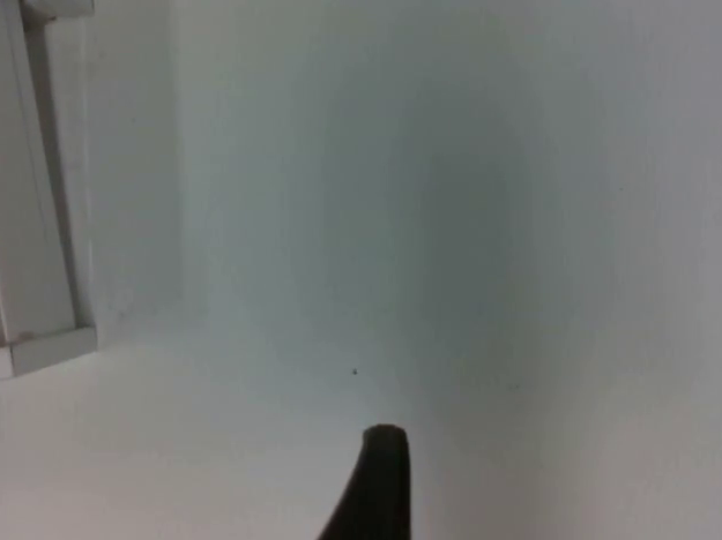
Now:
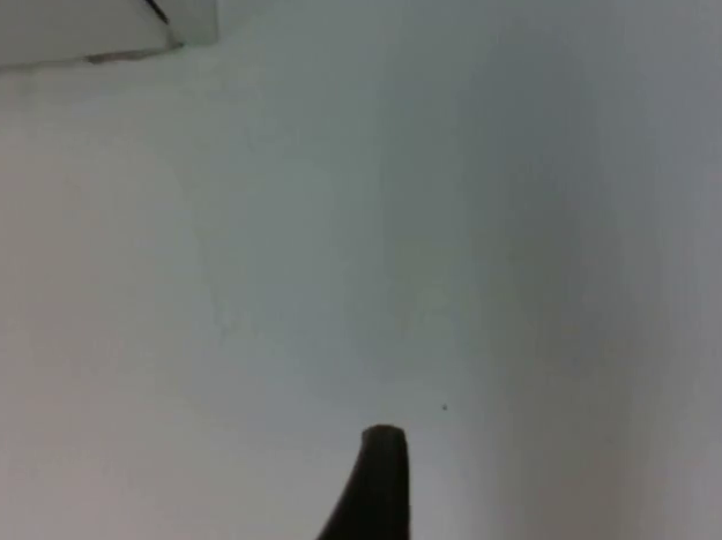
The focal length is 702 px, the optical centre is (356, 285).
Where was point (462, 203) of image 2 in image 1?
[359, 164]
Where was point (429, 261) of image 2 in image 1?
[330, 226]
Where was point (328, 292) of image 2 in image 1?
[229, 267]
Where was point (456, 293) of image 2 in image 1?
[360, 257]
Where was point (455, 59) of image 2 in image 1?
[339, 14]
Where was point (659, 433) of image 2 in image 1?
[566, 377]
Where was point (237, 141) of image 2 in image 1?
[117, 115]
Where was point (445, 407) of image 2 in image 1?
[358, 373]
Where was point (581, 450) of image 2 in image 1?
[493, 401]
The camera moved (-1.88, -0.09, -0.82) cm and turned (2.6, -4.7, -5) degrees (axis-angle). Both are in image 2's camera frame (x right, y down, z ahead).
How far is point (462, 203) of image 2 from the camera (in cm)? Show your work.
Match in image 1: (359, 164)
Lens distortion: small
With the camera's turn undone = (359, 164) rotated by (-2.6, 4.7, 5) degrees = (426, 199)
Shift in x = 426 - 462 = -36 px
Pixels from centre = 426 - 356 = 70 px
Depth = (focal length · move right - pixels from centre · move ahead) / shift = (702 · (-1.88) - 70 · (-0.82)) / (-36) = (-1319.76 - (-57.4)) / (-36) = -1262.36 / (-36) = 35.1 cm
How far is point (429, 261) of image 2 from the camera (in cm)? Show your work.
Match in image 1: (330, 226)
Lens distortion: small
With the camera's turn undone = (330, 226) rotated by (-2.6, 4.7, 5) degrees = (391, 258)
Shift in x = 391 - 429 = -38 px
Pixels from centre = 391 - 356 = 35 px
Depth = (focal length · move right - pixels from centre · move ahead) / shift = (702 · (-1.88) - 35 · (-0.82)) / (-38) = (-1319.76 - (-28.7)) / (-38) = -1291.06 / (-38) = 34.0 cm
